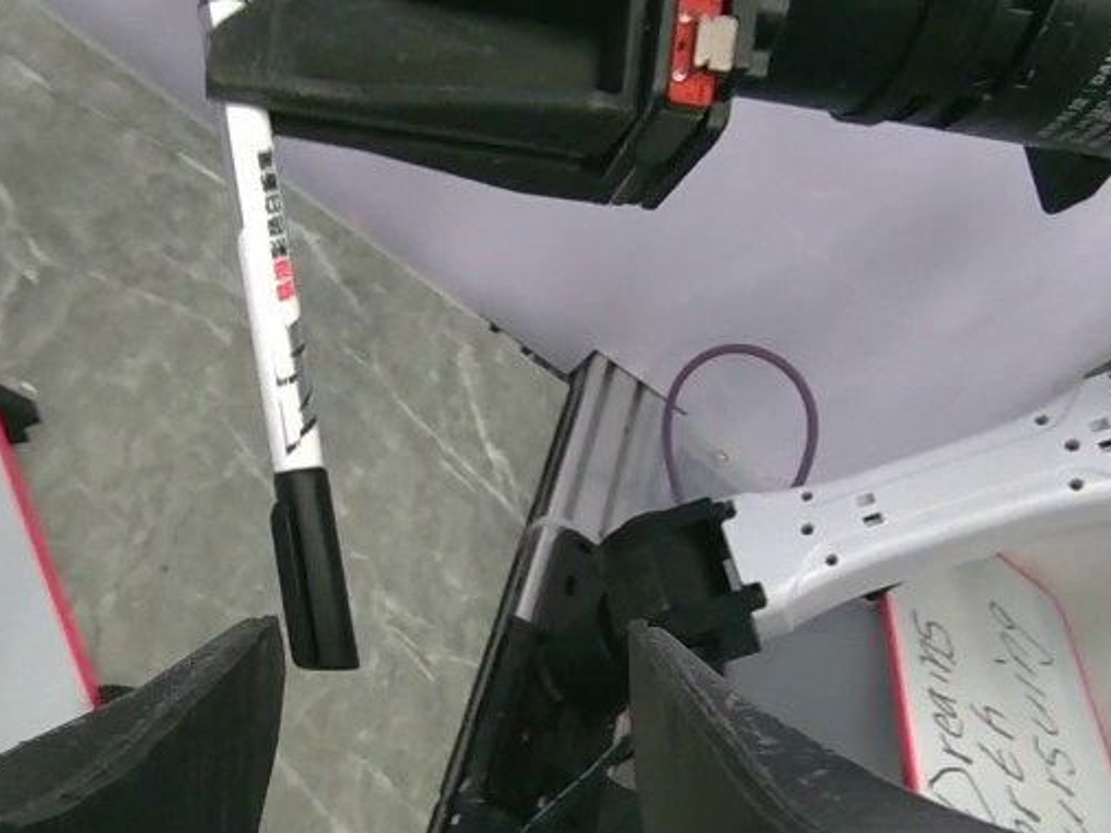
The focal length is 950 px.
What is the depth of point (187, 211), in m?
0.590
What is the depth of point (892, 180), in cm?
60.0
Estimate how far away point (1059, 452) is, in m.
0.417
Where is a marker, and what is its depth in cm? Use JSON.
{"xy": [312, 571], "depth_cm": 18.5}
